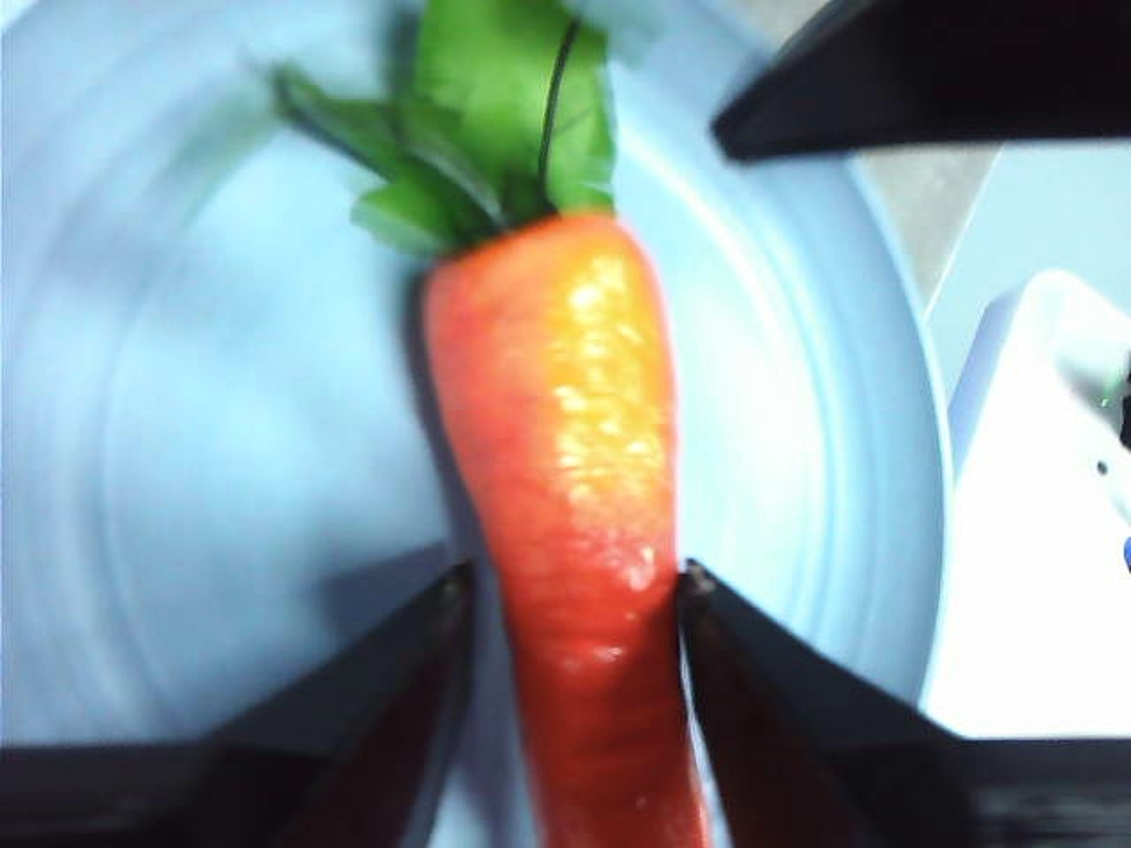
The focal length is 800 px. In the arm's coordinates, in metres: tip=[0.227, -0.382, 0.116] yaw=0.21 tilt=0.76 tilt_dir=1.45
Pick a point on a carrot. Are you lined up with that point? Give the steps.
Carrot: pixel (543, 308)
Spot straight below the gripper: (578, 587)
Offset right in the picture: about -0.012 m
Offset up in the picture: about 0.039 m
Picture right, in the arm's axes = (cos(yaw), sin(yaw)) = (cos(0.21), sin(0.21)) = (0.978, 0.208)
Picture up, in the arm's axes = (-sin(yaw), cos(yaw)) = (-0.208, 0.978)
Move = offset right * picture right + offset up * picture up = -0.012 * (0.978, 0.208) + 0.039 * (-0.208, 0.978) = (-0.020, 0.036) m
Goal = tip + move = (0.227, -0.382) + (-0.020, 0.036) = (0.207, -0.346) m
Length of the move = sqrt((-0.020)^2 + 0.036^2) = 0.041 m
Lined up (within 0.02 m)? 0.041 >= 0.02, so no
